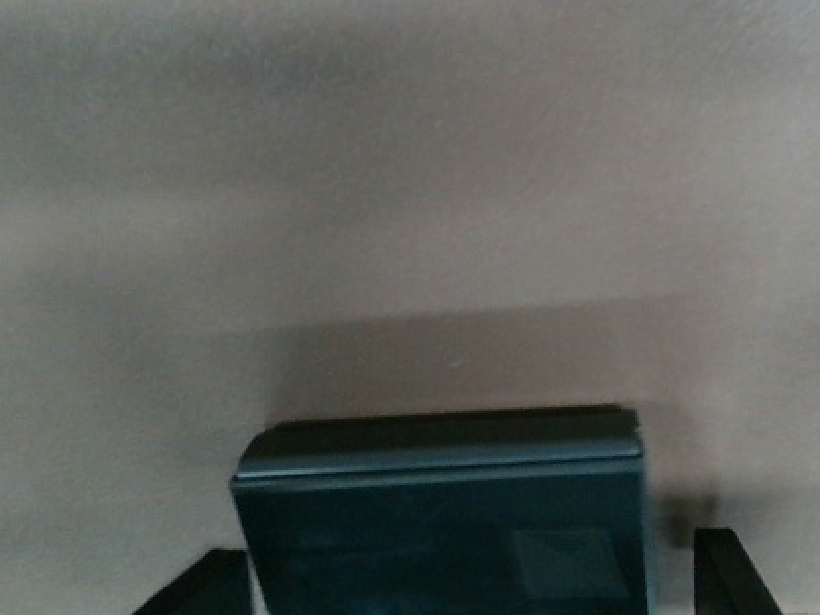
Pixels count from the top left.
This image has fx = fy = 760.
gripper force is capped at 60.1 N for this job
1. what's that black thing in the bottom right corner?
a gripper fingertip
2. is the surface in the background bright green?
no, it's greyish beige
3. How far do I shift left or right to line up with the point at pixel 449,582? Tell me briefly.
Best guess: 0.2cm to the left.
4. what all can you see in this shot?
a dark box-like object on a plain greyish-beige surface, with two black gripper tips at the bottom edge.
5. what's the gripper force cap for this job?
the gripper force is capped at 60.1 N.
